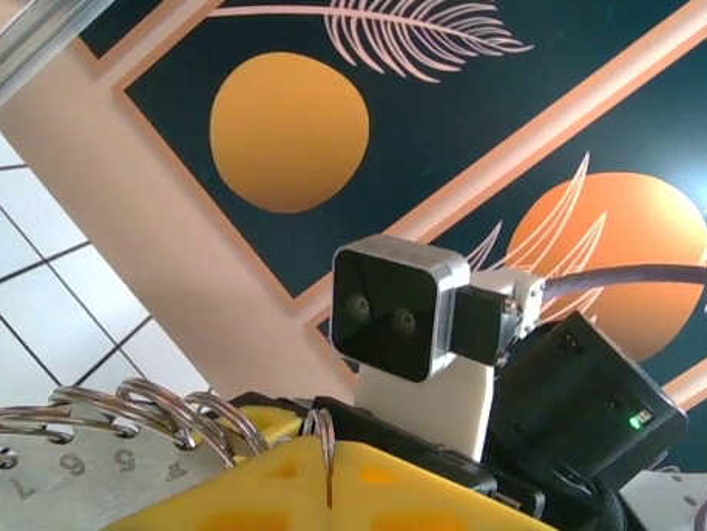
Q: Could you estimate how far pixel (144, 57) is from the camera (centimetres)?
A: 66.1 cm
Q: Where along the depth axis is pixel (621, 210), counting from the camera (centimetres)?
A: 69.9 cm
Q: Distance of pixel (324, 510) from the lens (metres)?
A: 0.071 m
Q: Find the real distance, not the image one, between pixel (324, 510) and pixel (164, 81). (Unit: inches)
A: 26.6 in
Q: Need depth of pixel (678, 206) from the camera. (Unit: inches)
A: 27.4 in
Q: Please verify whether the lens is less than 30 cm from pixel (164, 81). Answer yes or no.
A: No
